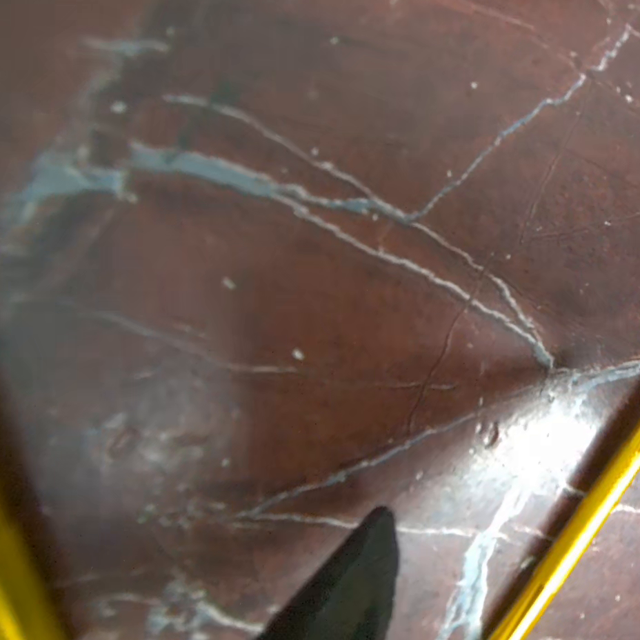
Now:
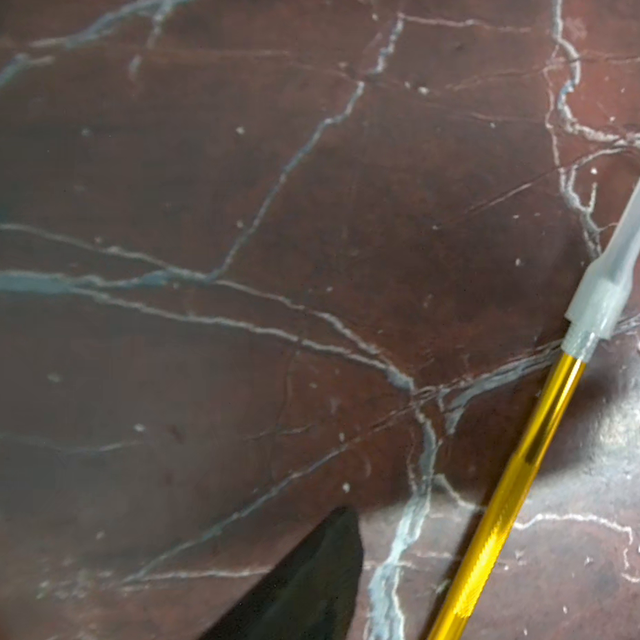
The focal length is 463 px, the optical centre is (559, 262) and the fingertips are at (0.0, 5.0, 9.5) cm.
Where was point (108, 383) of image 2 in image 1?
[281, 301]
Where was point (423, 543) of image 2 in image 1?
[522, 517]
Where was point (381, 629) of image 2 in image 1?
[464, 598]
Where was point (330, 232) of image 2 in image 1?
[522, 203]
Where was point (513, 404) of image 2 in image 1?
[624, 399]
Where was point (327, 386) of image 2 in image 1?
[481, 349]
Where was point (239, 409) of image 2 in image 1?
[398, 355]
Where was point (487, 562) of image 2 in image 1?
[581, 543]
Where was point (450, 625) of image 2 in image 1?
[536, 600]
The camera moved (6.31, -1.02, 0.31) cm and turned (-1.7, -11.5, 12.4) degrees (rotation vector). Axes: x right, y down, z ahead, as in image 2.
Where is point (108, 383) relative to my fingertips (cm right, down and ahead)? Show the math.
Same point in image 1: (281, 301)
Lens distortion: small
With the camera's turn undone = (281, 301) rotated by (1.7, 11.5, -12.4) degrees = (407, 328)
Shift in x = 407 − 108 = 299 px
Pixels from centre = 407 − 559 = -152 px
Depth = (focal length × move right − pixels from centre × move ahead) / shift = (463 × 6.31 − (-152) × 0.31) / 299 = (2921.53 − (-47.12)) / 299 = 2968.65 / 299 = 9.9 cm
Right of the camera ≈ -9.7 cm
Down from the camera ≈ 2.4 cm
Offset = (right, down, depth) − fingertips = (-9.7, 2.4, 9.9) − (0.0, 5.0, 9.5) = (-9.7, -2.6, 0.4) cm
Would closing now pinch that exact spot? no
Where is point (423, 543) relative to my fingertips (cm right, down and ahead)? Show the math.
Same point in image 1: (522, 517)
Lens distortion: small
With the camera's turn undone = (522, 517) rotated by (1.7, 11.5, -12.4) degrees = (669, 495)
Shift in x = 669 − 423 = 246 px
Pixels from centre = 669 − 559 = 110 px
Depth = (focal length × move right − pixels from centre × move ahead) / shift = (463 × 6.31 − 110 × 0.31) / 246 = (2921.53 − 34.1) / 246 = 2887.43 / 246 = 11.7 cm
Right of the camera ≈ -3.4 cm
Down from the camera ≈ 6.7 cm
Offset = (right, down, depth) − fingertips = (-3.4, 6.7, 11.7) − (0.0, 5.0, 9.5) = (-3.4, 1.7, 2.2) cm
Would closing now pinch that exact spot? no
